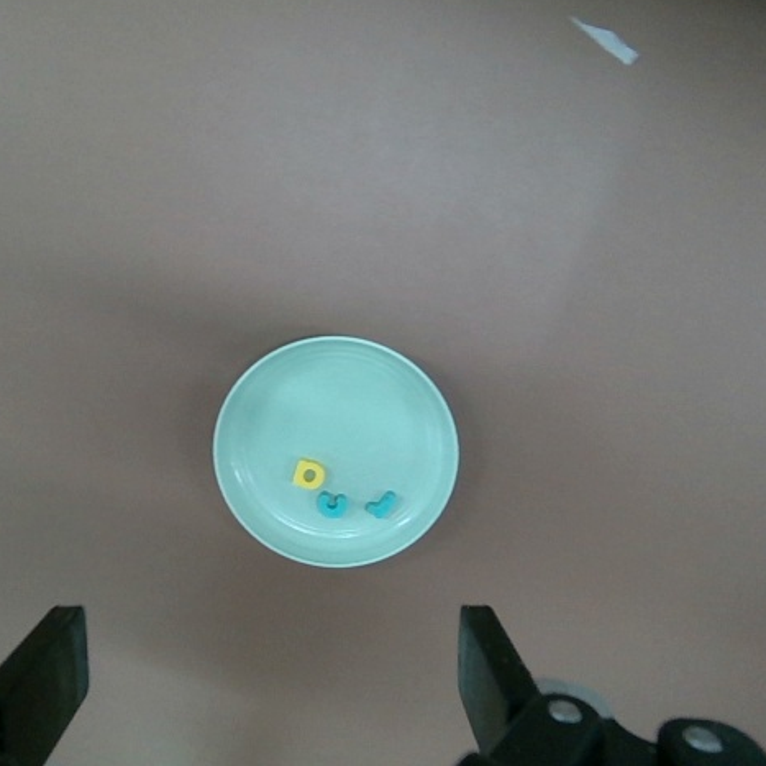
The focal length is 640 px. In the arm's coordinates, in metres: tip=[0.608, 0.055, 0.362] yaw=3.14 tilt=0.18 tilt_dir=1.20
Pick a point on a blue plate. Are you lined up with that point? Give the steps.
Blue plate: pixel (340, 409)
Spot straight below the gripper: (330, 345)
Gap right in the picture ≈ 0.007 m
Gap up in the picture ≈ -0.055 m
Picture right, in the arm's axes = (cos(yaw), sin(yaw)) = (cos(3.14), sin(3.14)) = (-1.000, 0.002)
Picture up, in the arm's axes = (-sin(yaw), cos(yaw)) = (-0.002, -1.000)
Move = gap right × picture right + gap up × picture up = 0.007 × (-1.000, 0.002) + (-0.055) × (-0.002, -1.000) = (-0.007, 0.055) m
Goal = tip + move = (0.608, 0.055) + (-0.007, 0.055) = (0.601, 0.110) m
Distance to move = √((-0.007)² + 0.055²) = 0.055 m
Lined up (within 0.02 m)? 0.055 ≥ 0.02, so no
